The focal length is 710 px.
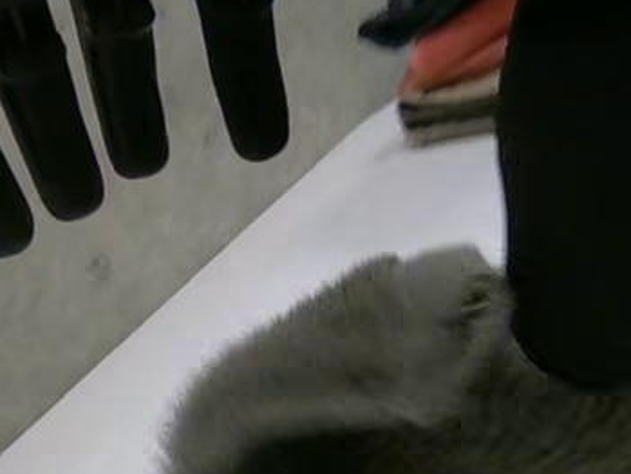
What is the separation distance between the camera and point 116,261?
0.70m

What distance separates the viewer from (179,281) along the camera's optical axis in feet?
2.43

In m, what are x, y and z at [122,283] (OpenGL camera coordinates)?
(-0.194, -0.046, -0.697)

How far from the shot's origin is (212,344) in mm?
527

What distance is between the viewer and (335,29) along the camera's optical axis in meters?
0.94

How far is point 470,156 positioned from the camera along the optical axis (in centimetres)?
56.4

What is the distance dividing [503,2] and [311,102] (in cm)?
37.9

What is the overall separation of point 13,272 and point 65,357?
0.308ft

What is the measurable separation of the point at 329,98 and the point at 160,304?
1.170 ft

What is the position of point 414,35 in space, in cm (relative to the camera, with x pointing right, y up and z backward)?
(7.6, 15.7, -59.1)

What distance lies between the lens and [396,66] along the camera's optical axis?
100.2 centimetres

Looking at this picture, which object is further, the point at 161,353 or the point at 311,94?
the point at 311,94

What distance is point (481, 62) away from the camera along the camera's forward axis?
1.876ft

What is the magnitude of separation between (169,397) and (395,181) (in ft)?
0.88

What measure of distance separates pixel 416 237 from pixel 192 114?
0.38 meters

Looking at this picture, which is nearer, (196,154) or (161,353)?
(161,353)

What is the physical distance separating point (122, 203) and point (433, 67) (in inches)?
12.82

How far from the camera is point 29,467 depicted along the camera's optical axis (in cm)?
51.9

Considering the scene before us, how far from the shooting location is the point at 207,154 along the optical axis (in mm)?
786

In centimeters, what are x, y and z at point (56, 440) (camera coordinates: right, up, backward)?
(-20.7, -16.3, -53.8)
